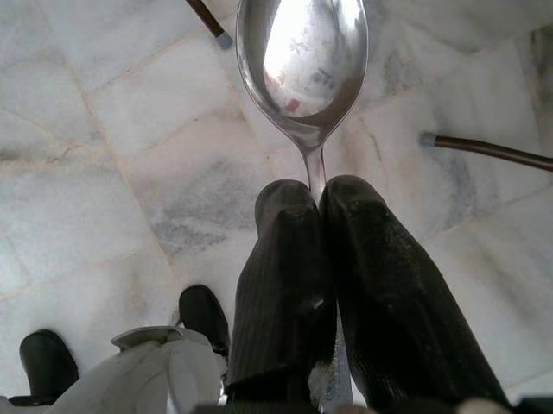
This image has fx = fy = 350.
For the log: distance between the silver spoon near (x=302, y=60) and the surface at (x=139, y=26)?
A: 31.9 centimetres
B: 68.5 centimetres
B
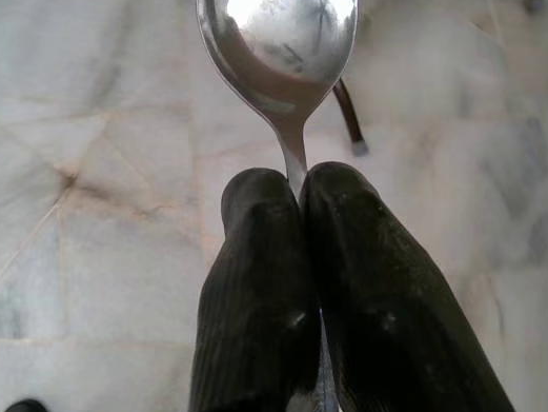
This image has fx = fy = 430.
For the log: distance between the surface at (x=166, y=183) and the surface at (x=268, y=24)?
A: 275.8 centimetres
B: 567.7 centimetres
C: 134.0 centimetres
D: 65.1 centimetres
D
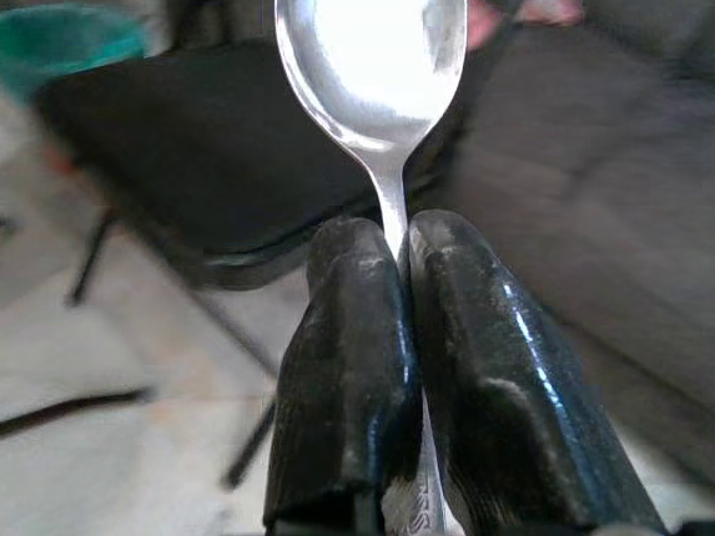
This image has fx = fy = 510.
For the log: distance between the surface at (x=31, y=369) and the metal spoon near (x=374, y=41)?
A: 43.8 centimetres
B: 89.2 centimetres
C: 181.9 centimetres
D: 371.0 centimetres
B
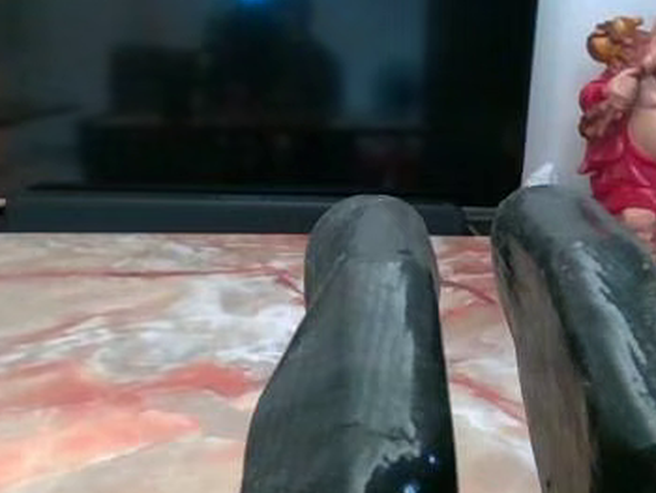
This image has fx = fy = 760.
For the log: distance between the surface at (x=598, y=149) and the surface at (x=169, y=409)?
A: 313.8 centimetres
B: 109.4 centimetres
C: 185.3 centimetres
D: 64.6 centimetres
B
